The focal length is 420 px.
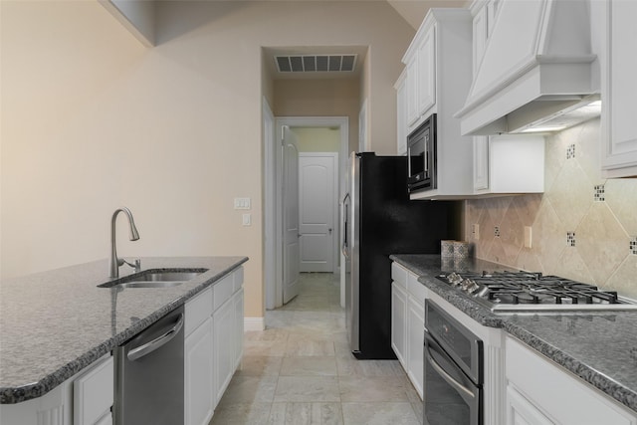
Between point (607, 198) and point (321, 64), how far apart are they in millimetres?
3489

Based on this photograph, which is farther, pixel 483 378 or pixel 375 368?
pixel 375 368

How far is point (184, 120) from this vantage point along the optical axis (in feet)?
13.3

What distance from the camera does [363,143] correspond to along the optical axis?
4.59 m

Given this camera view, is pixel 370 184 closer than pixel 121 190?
Yes

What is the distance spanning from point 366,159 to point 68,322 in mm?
2445

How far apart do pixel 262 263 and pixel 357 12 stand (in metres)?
2.59

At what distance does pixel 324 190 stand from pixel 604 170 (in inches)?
265

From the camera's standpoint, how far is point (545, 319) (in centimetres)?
124

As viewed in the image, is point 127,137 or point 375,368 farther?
point 127,137

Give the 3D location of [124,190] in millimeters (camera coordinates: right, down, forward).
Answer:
(-1885, -213, 4070)

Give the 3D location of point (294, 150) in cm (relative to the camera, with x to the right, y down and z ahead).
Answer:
(-32, -82, 557)

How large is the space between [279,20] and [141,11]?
4.05 feet

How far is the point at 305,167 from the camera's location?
789cm

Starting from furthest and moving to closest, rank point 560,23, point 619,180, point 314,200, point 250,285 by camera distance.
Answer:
point 314,200 → point 250,285 → point 619,180 → point 560,23

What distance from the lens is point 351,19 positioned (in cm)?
402

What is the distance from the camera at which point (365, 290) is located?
3.24 metres

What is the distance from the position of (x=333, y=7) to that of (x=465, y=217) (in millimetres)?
2396

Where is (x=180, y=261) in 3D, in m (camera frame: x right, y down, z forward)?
(-0.89, 0.31, 2.70)

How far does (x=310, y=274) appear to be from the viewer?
768cm

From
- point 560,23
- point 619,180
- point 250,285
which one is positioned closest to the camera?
point 560,23

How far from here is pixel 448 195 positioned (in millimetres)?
2498

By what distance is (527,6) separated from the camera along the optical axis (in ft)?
4.70
